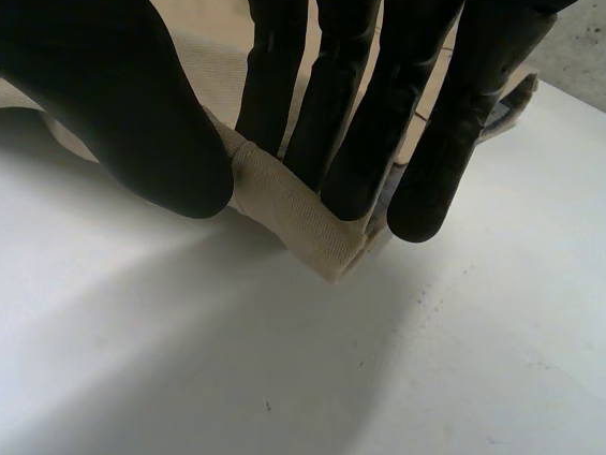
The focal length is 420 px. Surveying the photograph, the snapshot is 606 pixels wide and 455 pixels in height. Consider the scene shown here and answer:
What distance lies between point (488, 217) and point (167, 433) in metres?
0.306

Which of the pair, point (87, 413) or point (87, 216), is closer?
point (87, 413)

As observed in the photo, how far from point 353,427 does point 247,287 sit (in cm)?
9.9

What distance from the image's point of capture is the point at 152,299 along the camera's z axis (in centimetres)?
23.9

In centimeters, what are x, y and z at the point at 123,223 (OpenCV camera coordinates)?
(-11.3, -0.2, 26.2)

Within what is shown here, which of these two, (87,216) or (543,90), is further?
(543,90)

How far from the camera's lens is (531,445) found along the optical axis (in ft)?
0.811

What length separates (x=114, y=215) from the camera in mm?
264

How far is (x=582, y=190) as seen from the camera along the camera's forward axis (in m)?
0.440

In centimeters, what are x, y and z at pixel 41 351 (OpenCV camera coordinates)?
(-13.4, 6.3, 20.8)

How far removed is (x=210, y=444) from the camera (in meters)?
0.202

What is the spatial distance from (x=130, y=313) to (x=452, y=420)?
19.3 centimetres

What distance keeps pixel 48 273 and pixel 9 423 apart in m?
0.079

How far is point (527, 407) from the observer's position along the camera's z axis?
0.864ft

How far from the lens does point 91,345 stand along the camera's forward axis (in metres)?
0.216

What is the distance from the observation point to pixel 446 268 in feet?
1.048

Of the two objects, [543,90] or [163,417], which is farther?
[543,90]
